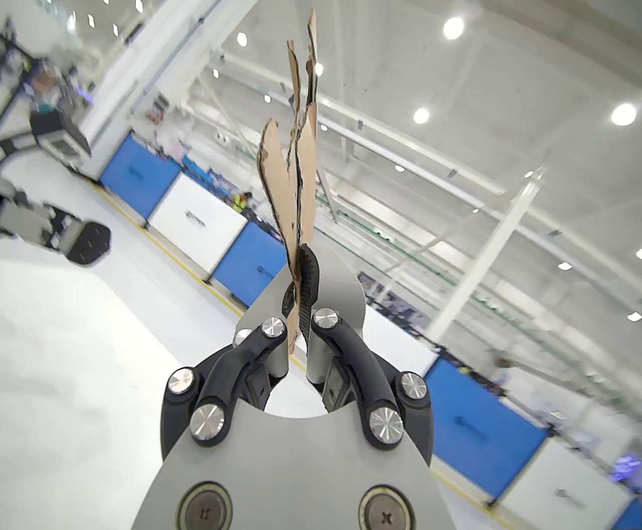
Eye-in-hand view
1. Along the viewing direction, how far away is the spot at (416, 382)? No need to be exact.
7 cm
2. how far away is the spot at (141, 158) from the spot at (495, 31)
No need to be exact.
417 cm
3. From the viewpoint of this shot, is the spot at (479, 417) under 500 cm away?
Yes
